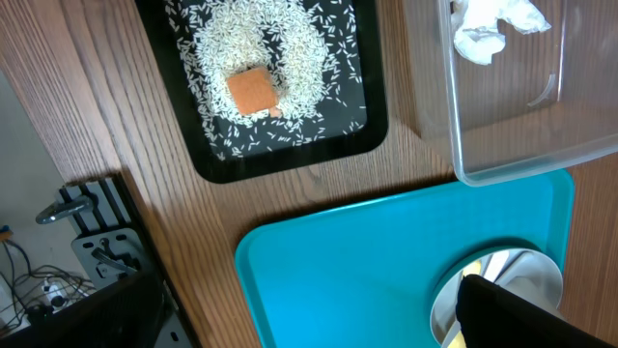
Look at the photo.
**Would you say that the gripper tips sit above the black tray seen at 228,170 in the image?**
no

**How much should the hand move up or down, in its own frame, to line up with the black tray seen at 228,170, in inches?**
2.6 down

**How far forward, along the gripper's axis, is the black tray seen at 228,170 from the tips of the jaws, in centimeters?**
22.3

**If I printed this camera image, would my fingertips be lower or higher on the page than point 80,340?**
higher

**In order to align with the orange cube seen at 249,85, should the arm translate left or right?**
left

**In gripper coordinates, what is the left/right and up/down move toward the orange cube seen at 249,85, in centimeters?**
5.4 to the left, then 2.0 up

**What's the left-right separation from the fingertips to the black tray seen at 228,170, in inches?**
3.3 to the left

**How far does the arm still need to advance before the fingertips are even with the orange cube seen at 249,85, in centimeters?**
21.8

